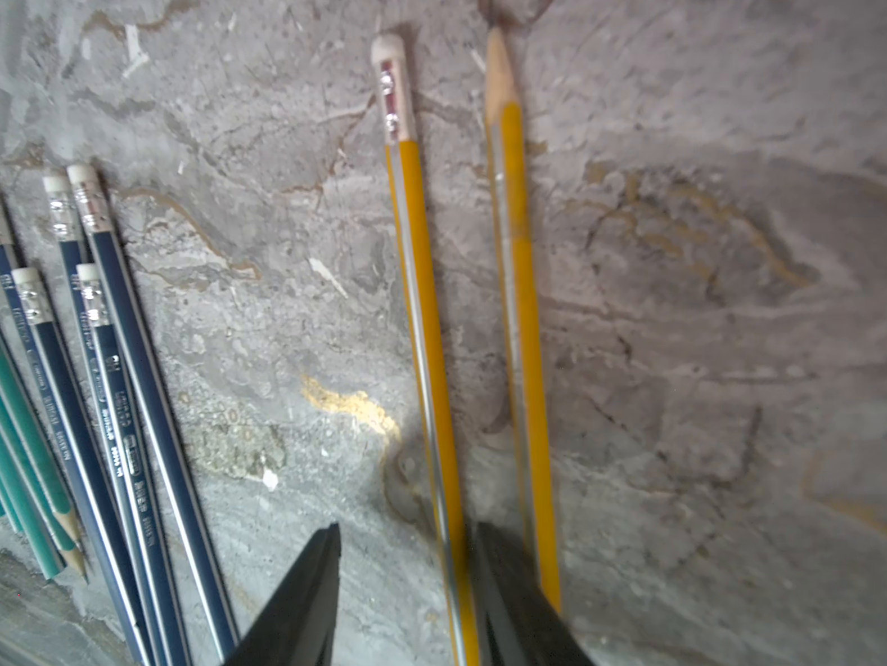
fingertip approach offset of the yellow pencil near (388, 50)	1.4 inches
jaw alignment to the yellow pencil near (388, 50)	0.2 inches to the left / 4.0 inches up
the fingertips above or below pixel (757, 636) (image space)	above
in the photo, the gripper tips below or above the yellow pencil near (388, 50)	below
